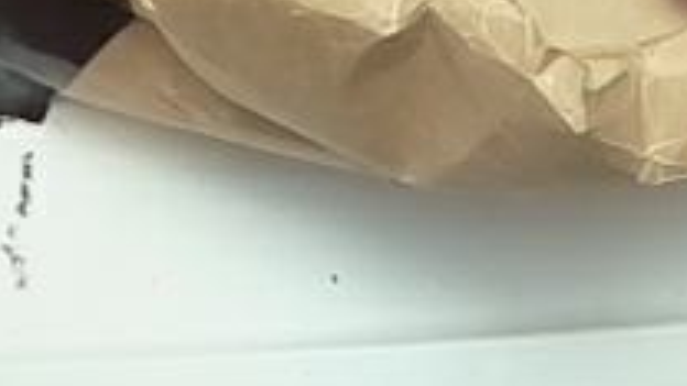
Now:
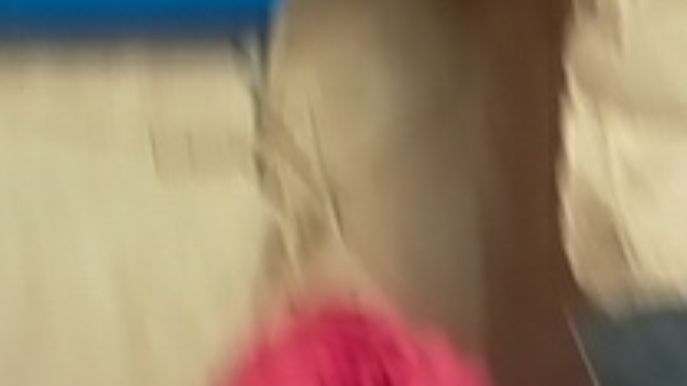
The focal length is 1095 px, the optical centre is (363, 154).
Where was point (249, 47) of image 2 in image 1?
out of view
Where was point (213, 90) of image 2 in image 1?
out of view
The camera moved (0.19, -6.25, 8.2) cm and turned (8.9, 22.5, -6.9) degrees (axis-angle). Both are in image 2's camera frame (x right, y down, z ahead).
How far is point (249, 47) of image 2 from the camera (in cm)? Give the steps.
In image 1: out of view, so can't triangulate
Depth by eye ≈ 24.7 cm
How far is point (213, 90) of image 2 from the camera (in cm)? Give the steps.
In image 1: out of view, so can't triangulate
Depth by eye ≈ 24.4 cm
